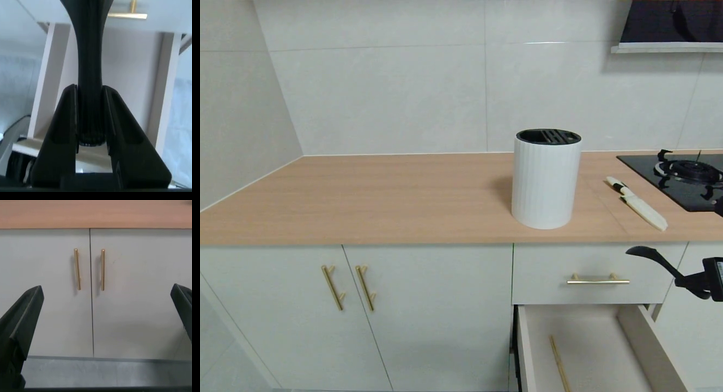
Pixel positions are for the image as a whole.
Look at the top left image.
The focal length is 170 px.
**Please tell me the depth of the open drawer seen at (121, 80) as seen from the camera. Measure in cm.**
The open drawer seen at (121, 80) sits about 59.8 cm away.

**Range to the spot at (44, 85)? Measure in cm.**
Roughly 51.1 cm from the viewpoint.

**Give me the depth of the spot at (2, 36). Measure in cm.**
Approximately 58.2 cm.

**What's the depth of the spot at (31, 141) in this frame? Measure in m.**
Maybe 0.464 m.

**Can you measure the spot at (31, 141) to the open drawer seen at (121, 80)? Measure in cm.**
It comes to 34.3 cm.

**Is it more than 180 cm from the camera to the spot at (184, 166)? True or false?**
False.

